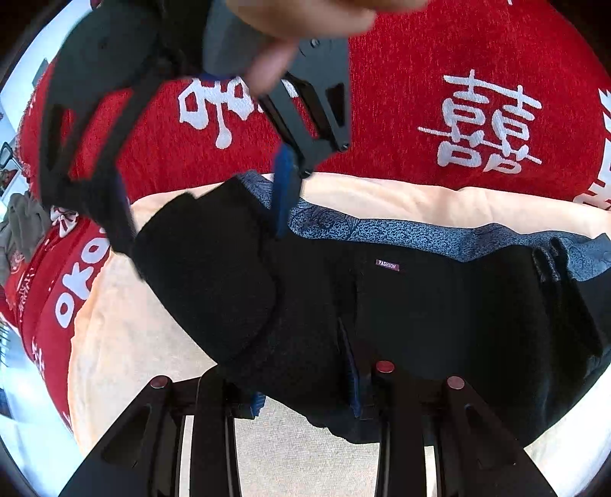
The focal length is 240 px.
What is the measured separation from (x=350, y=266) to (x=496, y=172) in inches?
9.88

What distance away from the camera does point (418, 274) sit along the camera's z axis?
6.88 inches

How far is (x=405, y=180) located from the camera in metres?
0.271

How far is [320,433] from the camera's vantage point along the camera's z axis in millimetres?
157

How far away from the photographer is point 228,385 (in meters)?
0.071

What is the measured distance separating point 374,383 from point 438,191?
270mm

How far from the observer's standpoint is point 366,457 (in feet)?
0.455

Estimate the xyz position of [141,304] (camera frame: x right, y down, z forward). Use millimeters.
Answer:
(-203, 55, 231)

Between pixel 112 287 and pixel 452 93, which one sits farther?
pixel 112 287

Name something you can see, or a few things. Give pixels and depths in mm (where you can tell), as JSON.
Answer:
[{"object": "red cover", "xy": [420, 95], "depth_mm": 192}, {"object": "grey-brown garment", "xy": [23, 226]}, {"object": "peach blanket", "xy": [114, 344], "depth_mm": 203}]

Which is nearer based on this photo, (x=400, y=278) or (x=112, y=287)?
(x=400, y=278)

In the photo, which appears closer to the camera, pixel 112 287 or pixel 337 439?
pixel 337 439

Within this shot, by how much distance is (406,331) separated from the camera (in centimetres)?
15.0

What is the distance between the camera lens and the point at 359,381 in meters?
0.070

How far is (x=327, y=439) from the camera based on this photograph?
0.501ft

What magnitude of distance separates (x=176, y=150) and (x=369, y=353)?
34.9 cm

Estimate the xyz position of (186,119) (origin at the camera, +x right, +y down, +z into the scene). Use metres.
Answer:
(-0.161, -0.187, 0.242)

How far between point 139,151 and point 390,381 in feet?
1.395
